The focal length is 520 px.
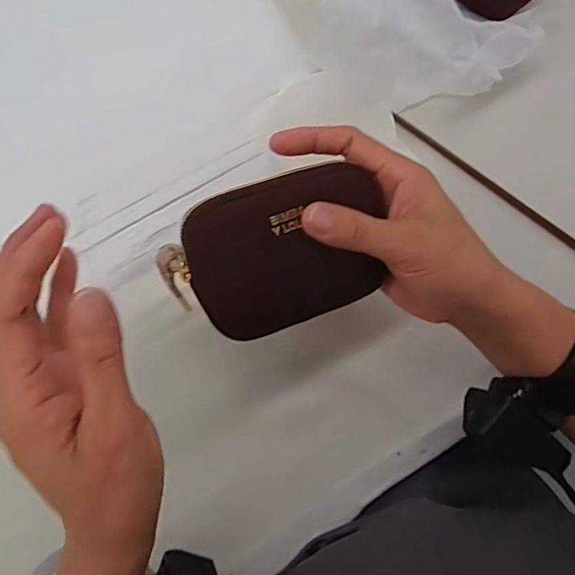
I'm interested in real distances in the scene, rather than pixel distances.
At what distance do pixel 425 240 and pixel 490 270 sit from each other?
0.134ft

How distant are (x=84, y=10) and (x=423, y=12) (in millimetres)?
285

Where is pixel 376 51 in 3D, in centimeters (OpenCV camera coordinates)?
(7.2, -19.1, 39.8)

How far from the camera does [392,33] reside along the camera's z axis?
395mm

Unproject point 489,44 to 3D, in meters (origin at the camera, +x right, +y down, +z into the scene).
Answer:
(0.159, -0.192, 0.386)

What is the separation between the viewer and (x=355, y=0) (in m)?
0.39

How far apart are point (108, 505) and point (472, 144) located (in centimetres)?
35.4

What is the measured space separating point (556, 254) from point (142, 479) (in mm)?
336

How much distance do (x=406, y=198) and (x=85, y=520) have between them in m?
0.22

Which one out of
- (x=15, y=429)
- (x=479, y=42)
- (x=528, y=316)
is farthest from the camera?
(x=479, y=42)

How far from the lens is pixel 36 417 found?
22.3 centimetres

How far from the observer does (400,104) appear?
40.4 cm

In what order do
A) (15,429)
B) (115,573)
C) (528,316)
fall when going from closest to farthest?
(15,429), (115,573), (528,316)

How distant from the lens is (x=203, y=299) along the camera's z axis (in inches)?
11.42

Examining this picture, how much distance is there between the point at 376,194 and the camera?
30.1 centimetres

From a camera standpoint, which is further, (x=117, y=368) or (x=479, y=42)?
(x=479, y=42)

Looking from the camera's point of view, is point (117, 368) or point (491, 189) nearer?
point (117, 368)

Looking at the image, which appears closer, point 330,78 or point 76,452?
point 76,452

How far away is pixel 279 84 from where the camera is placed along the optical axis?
40.7 cm

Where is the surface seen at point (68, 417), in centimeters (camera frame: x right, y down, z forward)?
(-9.2, 5.3, 23.0)

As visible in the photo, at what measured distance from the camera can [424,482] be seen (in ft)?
1.32

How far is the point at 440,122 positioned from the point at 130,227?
0.26 metres

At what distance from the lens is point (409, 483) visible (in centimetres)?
40.6
